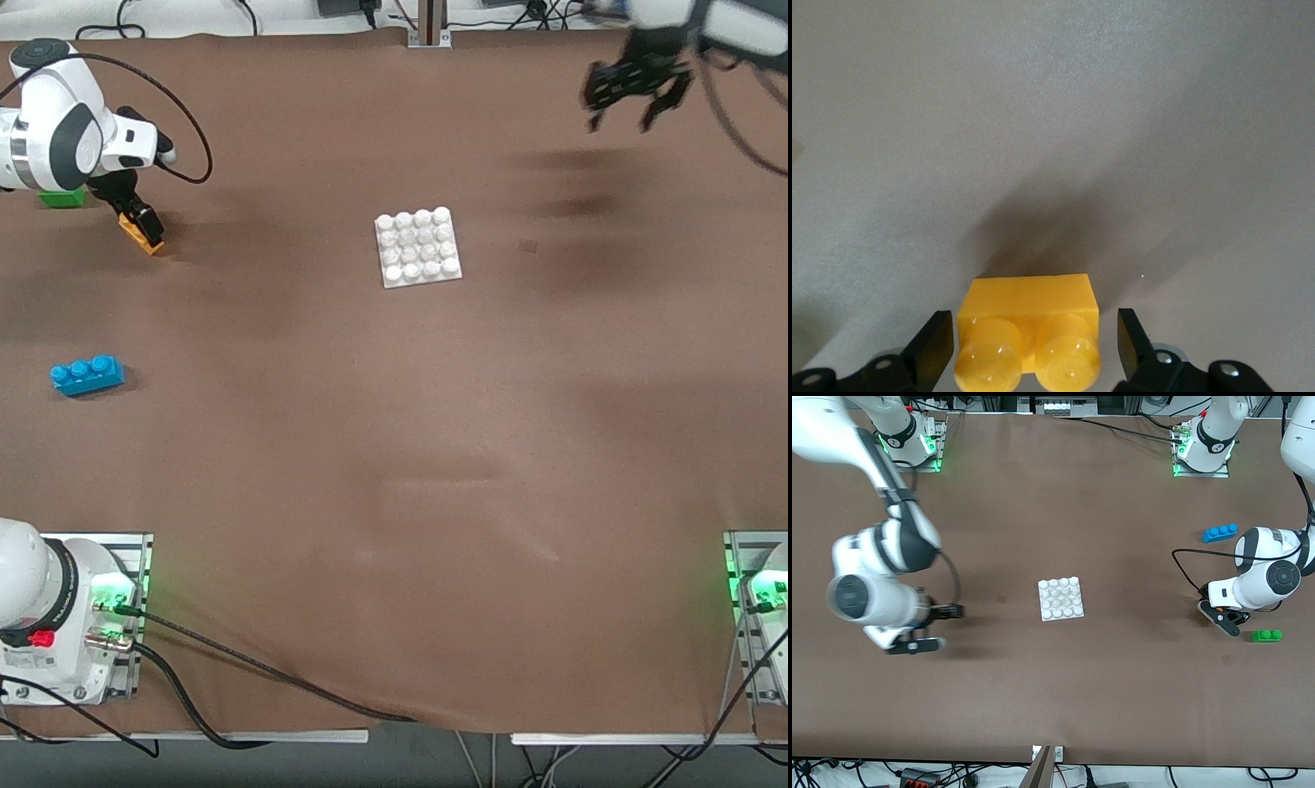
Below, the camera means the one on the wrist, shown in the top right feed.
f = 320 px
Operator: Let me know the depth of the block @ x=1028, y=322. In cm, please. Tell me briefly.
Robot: Roughly 13.9cm.
